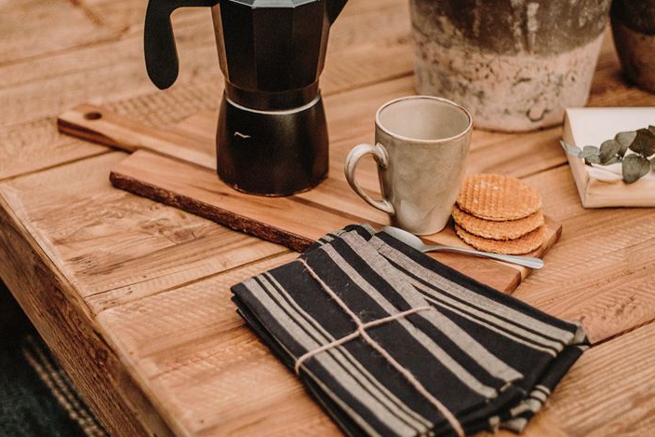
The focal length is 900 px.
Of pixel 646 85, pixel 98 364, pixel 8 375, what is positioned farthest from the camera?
pixel 8 375

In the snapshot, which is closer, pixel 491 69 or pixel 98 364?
pixel 98 364

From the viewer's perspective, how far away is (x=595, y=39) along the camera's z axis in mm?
1059

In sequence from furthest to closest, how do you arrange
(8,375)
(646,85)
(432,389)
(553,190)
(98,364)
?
(8,375) → (646,85) → (553,190) → (98,364) → (432,389)

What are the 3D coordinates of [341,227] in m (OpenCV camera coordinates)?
(0.01, 0.01, 0.89)

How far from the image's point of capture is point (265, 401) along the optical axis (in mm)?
701

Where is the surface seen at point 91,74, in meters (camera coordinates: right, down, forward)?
(-0.31, -0.19, 1.20)

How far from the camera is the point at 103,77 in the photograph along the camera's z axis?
119cm

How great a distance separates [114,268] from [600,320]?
45 centimetres

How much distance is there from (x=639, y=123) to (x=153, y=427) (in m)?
0.64

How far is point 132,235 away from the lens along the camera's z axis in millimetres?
902

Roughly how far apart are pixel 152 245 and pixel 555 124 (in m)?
0.52

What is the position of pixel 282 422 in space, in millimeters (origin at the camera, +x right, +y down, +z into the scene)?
(-34, 155, 683)

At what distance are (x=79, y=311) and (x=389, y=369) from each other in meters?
0.30

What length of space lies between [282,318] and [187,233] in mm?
199

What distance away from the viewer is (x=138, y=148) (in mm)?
1020

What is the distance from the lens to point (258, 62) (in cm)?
84

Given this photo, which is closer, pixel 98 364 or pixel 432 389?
pixel 432 389

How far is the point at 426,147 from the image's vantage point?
819 millimetres

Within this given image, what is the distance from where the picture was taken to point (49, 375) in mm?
1466

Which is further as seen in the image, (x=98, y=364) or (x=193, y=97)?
(x=193, y=97)

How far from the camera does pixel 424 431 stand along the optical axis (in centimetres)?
64

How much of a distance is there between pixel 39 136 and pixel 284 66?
37 cm
